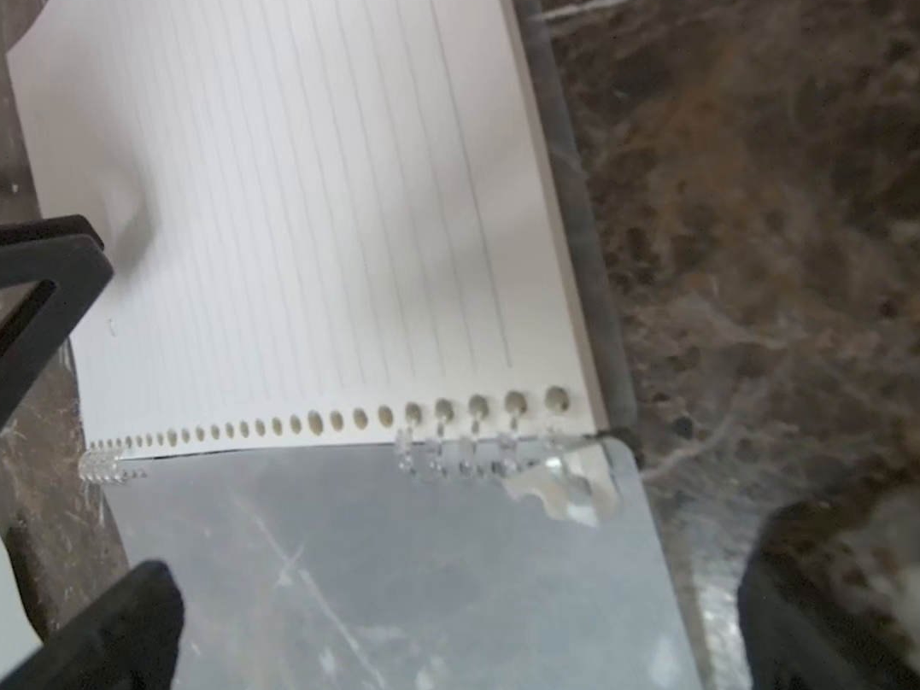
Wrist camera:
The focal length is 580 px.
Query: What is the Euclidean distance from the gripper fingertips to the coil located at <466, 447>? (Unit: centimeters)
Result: 3.8
